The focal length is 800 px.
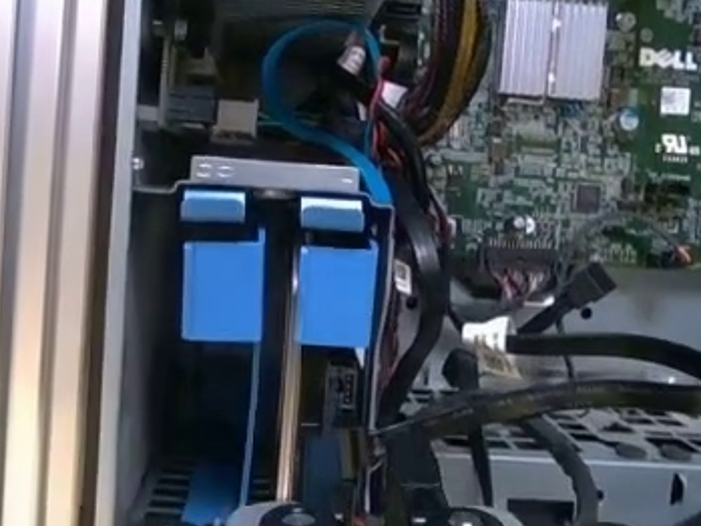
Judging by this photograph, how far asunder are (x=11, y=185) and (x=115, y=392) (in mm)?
189

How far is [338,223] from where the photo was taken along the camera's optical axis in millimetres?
205

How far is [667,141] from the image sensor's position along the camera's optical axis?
35.5 centimetres

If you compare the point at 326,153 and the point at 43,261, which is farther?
the point at 43,261

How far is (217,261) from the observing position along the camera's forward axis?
20.6 centimetres

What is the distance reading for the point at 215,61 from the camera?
24.8 cm

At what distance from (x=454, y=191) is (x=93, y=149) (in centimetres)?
16.2

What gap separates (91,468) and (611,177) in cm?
25.5

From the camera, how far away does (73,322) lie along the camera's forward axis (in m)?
0.355

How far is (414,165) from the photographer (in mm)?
269

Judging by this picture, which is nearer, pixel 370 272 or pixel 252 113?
pixel 370 272

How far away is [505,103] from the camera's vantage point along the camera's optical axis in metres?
0.344

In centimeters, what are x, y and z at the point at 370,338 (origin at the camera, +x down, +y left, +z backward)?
(2.0, -0.5, -21.7)

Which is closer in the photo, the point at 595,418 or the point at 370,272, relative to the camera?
the point at 370,272

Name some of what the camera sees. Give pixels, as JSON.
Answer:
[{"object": "black cables", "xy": [573, 396]}]

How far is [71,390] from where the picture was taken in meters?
0.358

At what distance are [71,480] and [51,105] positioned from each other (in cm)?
17.2

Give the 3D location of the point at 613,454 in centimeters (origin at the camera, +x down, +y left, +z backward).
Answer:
(6.9, -9.4, -29.4)
